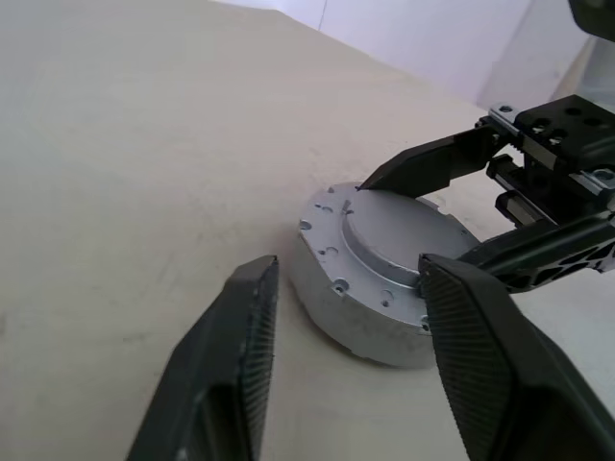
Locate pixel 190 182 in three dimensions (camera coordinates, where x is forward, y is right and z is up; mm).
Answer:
(215, -68, 29)

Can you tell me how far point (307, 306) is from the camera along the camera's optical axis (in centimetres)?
15.5

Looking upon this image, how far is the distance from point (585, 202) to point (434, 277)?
7.8 centimetres

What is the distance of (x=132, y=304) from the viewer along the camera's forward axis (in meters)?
0.14

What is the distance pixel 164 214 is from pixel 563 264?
0.562 feet

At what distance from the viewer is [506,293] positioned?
0.07m

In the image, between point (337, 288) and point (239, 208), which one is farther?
point (239, 208)

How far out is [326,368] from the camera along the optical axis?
144mm

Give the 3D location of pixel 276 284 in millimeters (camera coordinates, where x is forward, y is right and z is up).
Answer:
(123, -11, -17)

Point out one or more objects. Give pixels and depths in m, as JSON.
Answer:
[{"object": "lid", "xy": [400, 246], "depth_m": 0.152}, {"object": "motor housing", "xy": [332, 287], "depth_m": 0.140}]

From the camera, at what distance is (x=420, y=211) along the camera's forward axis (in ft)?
0.58

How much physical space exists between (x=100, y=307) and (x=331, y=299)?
0.280 feet

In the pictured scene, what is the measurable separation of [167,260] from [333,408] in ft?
0.30

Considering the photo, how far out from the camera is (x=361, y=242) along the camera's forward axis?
0.490 ft

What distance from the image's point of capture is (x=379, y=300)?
0.14 meters

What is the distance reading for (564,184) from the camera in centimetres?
14.5

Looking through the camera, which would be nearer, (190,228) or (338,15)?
(190,228)
